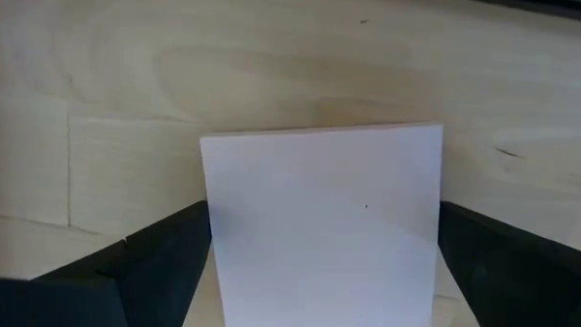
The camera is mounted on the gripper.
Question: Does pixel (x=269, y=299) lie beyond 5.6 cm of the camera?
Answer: Yes.

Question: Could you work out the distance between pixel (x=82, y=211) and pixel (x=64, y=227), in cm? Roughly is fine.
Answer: 1 cm.

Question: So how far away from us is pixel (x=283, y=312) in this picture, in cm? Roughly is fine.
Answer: 11 cm.

